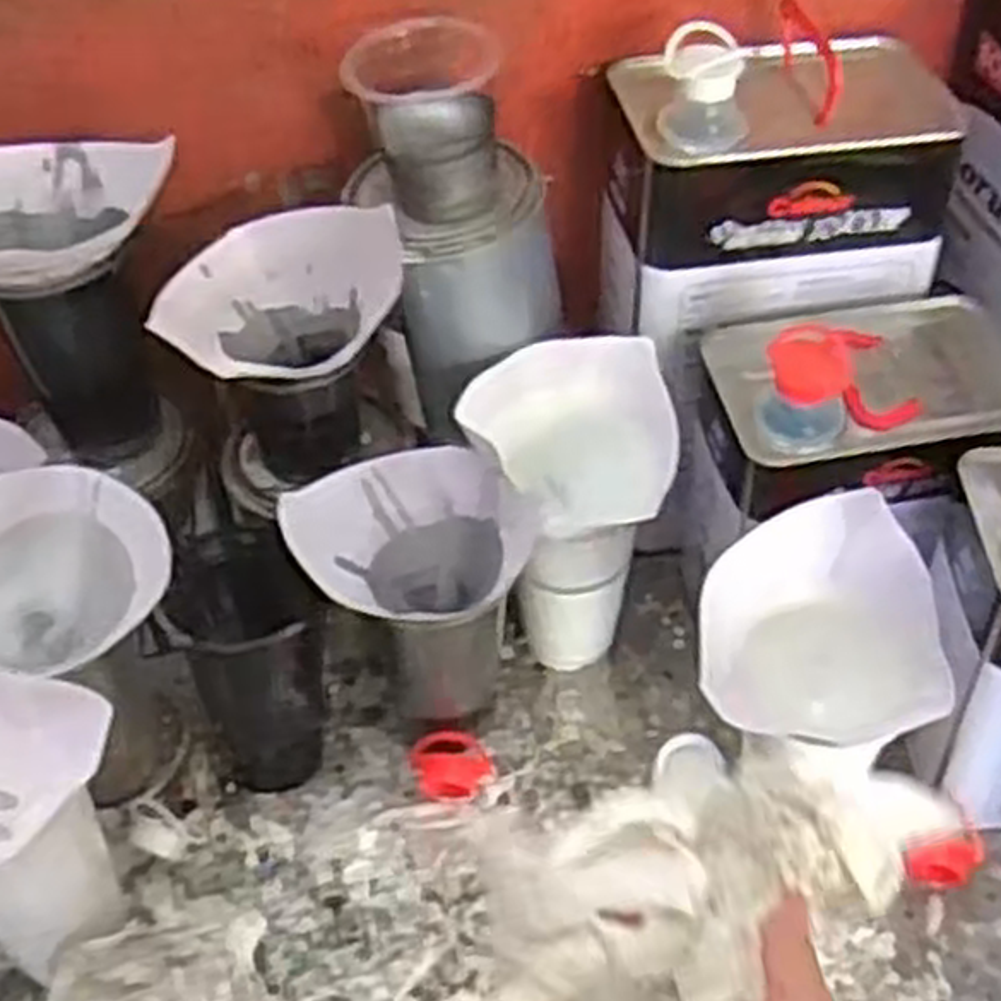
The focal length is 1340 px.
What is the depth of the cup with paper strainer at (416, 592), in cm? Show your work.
Endpoints: (418, 448), (420, 731)
True size: about 14.9 cm
Size in the image = sqrt((420 - 418)^2 + (731 - 448)^2) = 283 px
Depth = focal length * true size / size in the image = 1340 * 14.9 / 283 = 70.6 cm
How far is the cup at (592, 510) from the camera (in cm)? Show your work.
Endpoints: (510, 354), (607, 653)
True size: about 17.8 cm
Size in the image = sqrt((607 - 510)^2 + (653 - 354)^2) = 314 px
Depth = focal length * true size / size in the image = 1340 * 17.8 / 314 = 76.0 cm
